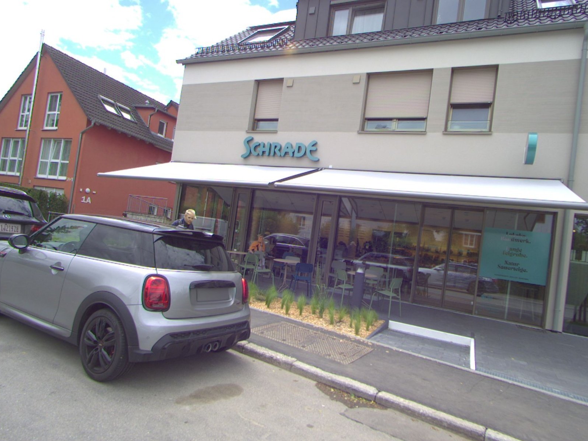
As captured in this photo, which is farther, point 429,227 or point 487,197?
point 429,227

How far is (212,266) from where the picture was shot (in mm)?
3801

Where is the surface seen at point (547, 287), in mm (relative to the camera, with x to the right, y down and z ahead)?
(5928, 1499, 8110)

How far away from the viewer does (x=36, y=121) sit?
2249 cm

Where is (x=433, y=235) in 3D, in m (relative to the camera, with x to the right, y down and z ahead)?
(6.28, 0.65, 15.90)

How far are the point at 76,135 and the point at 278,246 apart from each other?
1513cm

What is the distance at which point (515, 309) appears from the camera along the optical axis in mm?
10926

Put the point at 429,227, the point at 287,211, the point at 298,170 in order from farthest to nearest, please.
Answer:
1. the point at 287,211
2. the point at 429,227
3. the point at 298,170

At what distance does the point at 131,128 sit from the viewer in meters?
22.5

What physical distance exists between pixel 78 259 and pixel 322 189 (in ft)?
16.0

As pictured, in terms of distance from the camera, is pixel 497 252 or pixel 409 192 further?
pixel 497 252

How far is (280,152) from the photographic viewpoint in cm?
1151

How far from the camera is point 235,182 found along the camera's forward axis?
8.66 meters

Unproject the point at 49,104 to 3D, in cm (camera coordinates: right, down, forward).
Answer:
(-1428, -649, 2228)

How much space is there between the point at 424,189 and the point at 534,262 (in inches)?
139

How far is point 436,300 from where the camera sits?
11283 millimetres

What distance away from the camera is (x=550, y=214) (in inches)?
327

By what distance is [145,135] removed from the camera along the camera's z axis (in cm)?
2330

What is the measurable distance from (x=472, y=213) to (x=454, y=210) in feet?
1.49

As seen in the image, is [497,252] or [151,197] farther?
[151,197]

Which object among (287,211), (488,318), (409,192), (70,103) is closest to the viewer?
(409,192)

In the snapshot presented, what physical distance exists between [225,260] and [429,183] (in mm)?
6000

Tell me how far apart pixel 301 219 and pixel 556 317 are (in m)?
12.6
